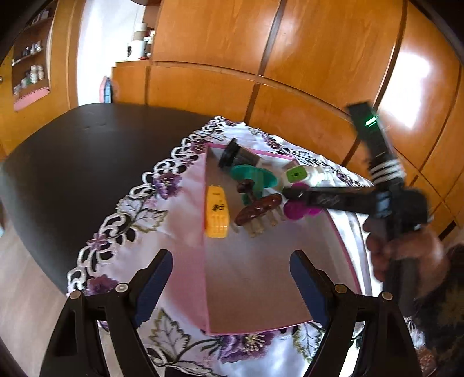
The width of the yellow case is 26 millimeters.
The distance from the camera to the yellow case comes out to 198 millimeters.
